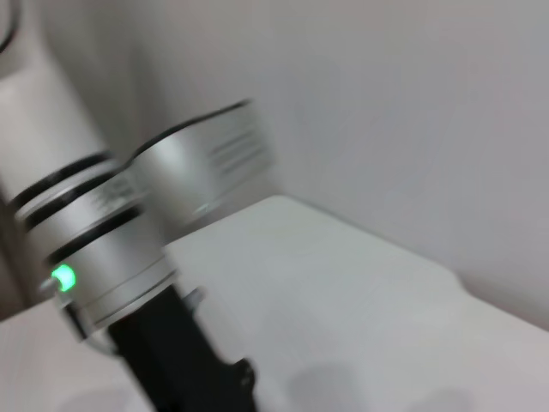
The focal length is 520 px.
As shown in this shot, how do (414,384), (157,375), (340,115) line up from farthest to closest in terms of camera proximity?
1. (340,115)
2. (414,384)
3. (157,375)

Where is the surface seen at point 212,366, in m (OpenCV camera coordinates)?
(-0.043, 0.100, 0.328)

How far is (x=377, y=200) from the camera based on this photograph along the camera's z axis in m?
0.669

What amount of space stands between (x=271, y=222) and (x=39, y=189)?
50.0cm

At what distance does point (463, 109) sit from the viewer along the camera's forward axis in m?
0.515

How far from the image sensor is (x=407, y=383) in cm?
45.0

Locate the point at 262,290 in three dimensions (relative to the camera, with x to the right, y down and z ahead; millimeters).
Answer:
(-22, 100, 624)

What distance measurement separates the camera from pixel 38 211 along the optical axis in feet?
0.972

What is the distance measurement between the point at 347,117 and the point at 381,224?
14.6 cm

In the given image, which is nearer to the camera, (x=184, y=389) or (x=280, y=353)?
(x=184, y=389)

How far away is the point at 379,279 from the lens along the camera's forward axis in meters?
0.597

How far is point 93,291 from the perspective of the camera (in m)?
0.299

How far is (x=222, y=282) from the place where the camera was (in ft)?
2.164

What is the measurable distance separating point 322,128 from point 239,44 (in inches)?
7.94

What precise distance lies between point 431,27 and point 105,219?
36.9 cm

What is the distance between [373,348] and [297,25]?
15.99 inches

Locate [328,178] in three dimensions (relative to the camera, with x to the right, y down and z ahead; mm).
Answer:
(69, -41, 738)

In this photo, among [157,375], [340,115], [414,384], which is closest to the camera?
[157,375]

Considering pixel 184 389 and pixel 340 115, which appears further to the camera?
pixel 340 115

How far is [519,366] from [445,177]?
8.13 inches

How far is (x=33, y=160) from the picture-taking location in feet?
0.976

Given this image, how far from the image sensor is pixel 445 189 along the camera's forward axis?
0.567 meters

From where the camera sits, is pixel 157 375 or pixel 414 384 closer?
pixel 157 375
